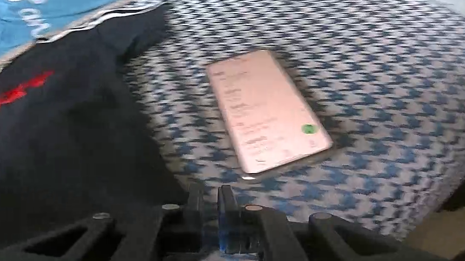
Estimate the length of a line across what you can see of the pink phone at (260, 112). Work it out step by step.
Actual span ≈ 7.6 cm
Edge pixels: (225, 125), (304, 98)
Span in the image = √((304 − 225)² + (125 − 98)²) = 83 px
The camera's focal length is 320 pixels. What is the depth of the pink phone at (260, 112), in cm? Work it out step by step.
Depth = focal length × actual span ÷ span in the image = 320 × 7.6 ÷ 83 = 29.3 cm
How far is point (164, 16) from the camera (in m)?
0.481
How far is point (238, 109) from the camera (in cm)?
28.6
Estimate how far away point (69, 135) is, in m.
0.322
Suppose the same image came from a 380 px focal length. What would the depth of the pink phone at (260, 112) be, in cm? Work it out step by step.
Depth = focal length × actual span ÷ span in the image = 380 × 7.6 ÷ 83 = 34.8 cm
